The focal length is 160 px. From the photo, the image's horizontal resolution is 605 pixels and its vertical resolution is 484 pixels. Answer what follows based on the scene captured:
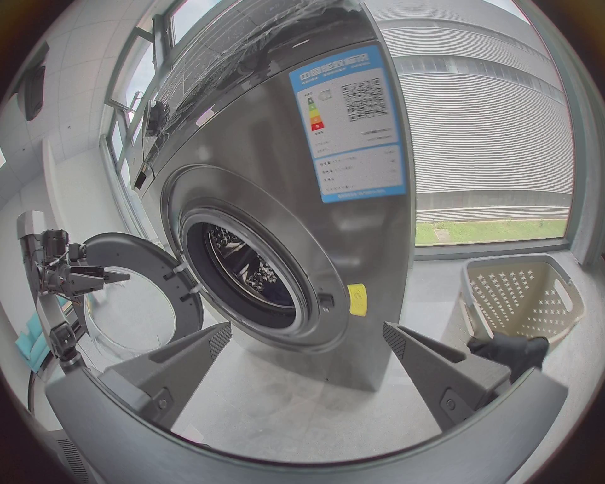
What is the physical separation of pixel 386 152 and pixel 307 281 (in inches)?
6.67

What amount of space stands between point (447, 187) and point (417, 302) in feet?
1.986

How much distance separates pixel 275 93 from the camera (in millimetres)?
98

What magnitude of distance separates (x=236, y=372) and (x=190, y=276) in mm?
478

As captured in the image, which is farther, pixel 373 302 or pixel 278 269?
pixel 278 269

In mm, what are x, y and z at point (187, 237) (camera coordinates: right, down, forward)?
(-238, -9, 297)

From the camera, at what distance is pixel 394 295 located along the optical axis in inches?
5.99

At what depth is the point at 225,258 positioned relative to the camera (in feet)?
1.562

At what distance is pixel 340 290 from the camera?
18.2 cm

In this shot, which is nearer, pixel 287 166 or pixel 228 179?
pixel 287 166

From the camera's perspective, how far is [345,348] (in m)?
0.251

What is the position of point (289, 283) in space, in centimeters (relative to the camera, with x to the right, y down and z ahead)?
(-1.7, 5.8, 21.9)

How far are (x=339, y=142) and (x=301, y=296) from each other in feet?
0.645

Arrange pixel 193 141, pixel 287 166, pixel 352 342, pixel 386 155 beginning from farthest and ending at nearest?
pixel 352 342 → pixel 193 141 → pixel 287 166 → pixel 386 155

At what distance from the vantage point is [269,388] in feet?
1.528

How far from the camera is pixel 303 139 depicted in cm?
11.1

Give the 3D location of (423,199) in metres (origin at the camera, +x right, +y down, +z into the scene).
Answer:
(0.655, -0.227, 0.733)

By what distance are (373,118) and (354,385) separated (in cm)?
58.5

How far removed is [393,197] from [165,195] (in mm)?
366

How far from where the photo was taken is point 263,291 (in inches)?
19.40

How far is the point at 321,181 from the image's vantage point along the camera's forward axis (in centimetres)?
12.4

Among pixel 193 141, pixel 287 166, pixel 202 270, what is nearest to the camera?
pixel 287 166

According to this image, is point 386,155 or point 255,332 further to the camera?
point 255,332
